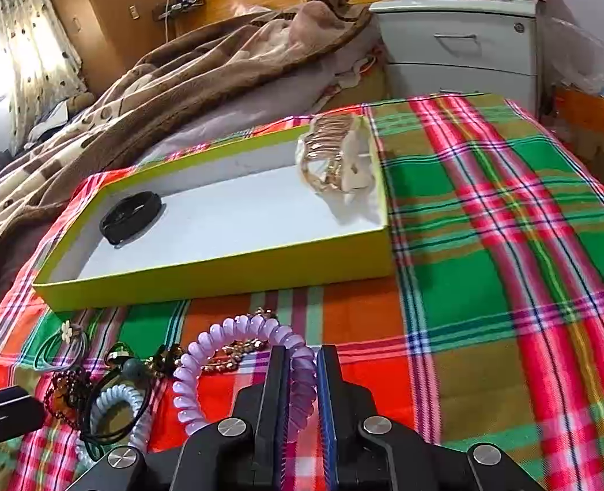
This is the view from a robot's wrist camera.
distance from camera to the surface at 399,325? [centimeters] 16.4 cm
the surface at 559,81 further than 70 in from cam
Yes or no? no
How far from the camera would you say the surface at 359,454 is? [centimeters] 6.7 cm
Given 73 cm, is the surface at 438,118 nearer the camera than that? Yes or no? yes
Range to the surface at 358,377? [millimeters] 149 mm
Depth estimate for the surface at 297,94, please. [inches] 26.5 in
